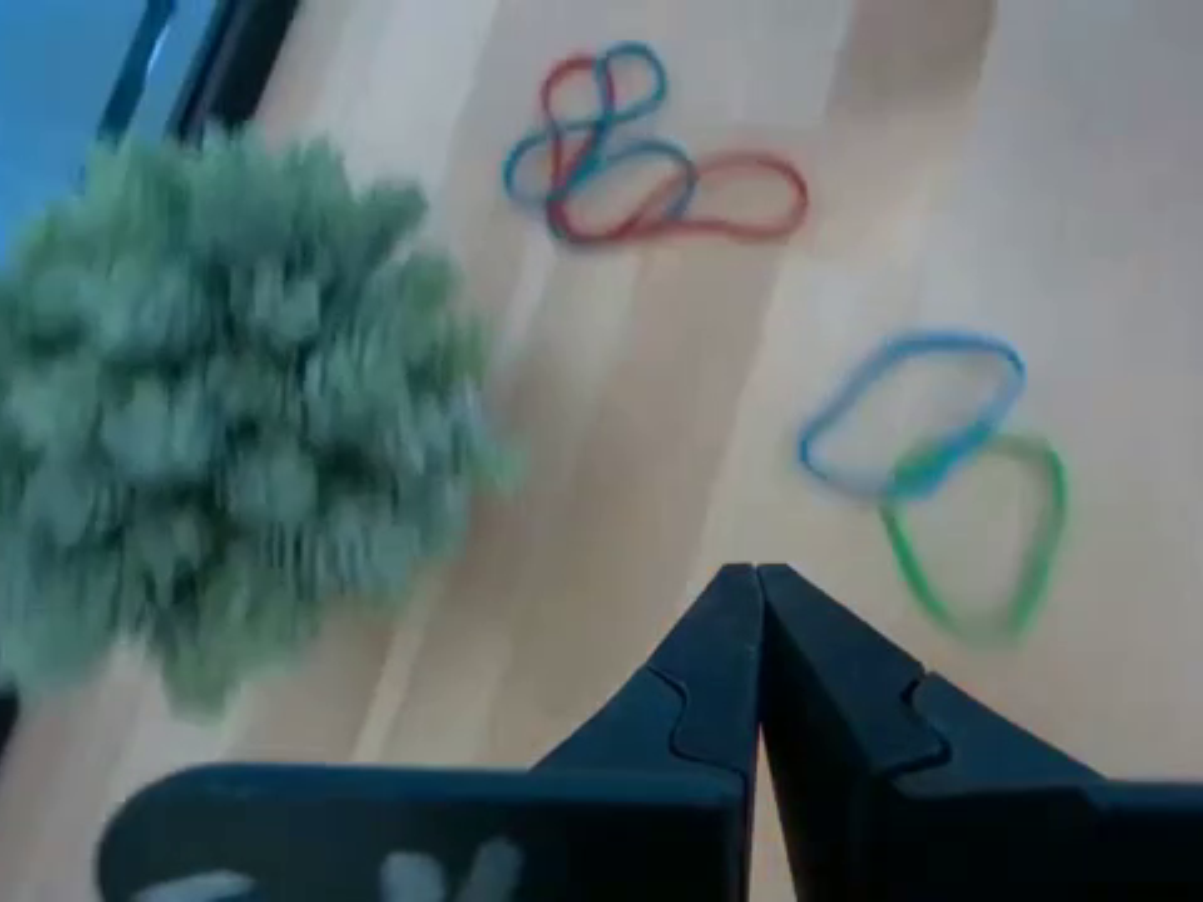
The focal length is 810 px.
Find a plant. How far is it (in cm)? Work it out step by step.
Pixel: (199, 459)
Edge pixels: (60, 204), (311, 638)
Size in pixels = √((311 - 60)² + (638 - 204)²) = 501 px
True size ≈ 11.3 cm
Depth = focal length · true size / size in pixels = 810 · 11.3 / 501 = 18.3 cm
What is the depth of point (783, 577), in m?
0.100
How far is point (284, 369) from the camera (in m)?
0.178
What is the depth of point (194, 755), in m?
0.291
